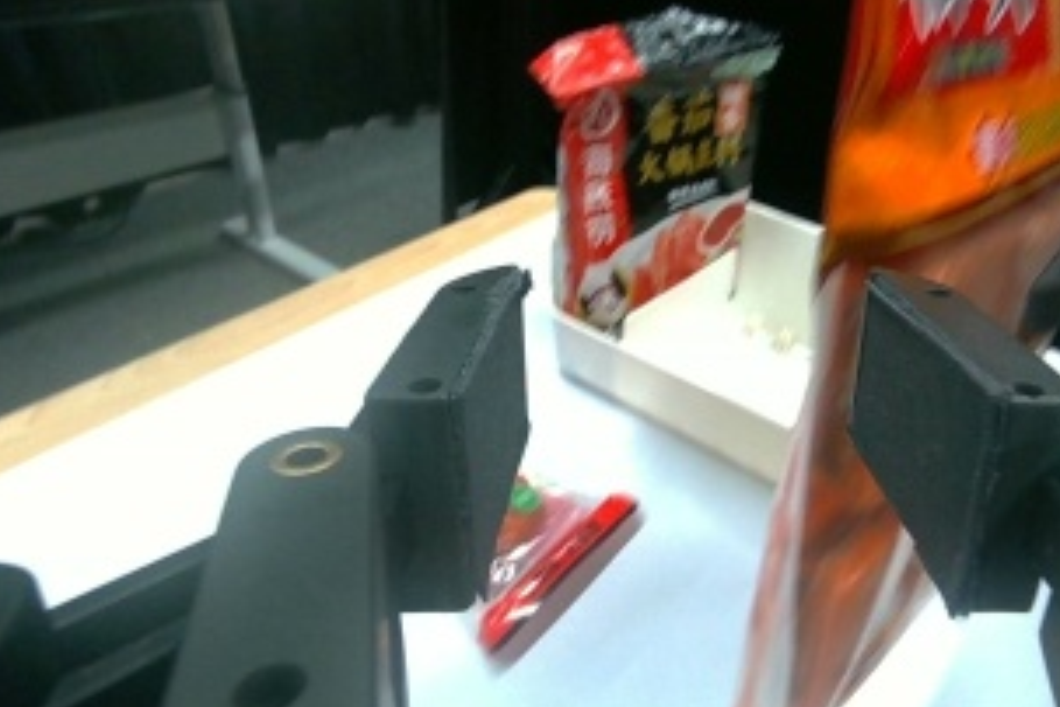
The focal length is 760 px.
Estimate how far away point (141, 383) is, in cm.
45.8
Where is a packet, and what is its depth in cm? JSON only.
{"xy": [655, 78], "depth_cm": 39.8}
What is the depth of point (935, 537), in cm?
8.9
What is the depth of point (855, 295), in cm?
14.0
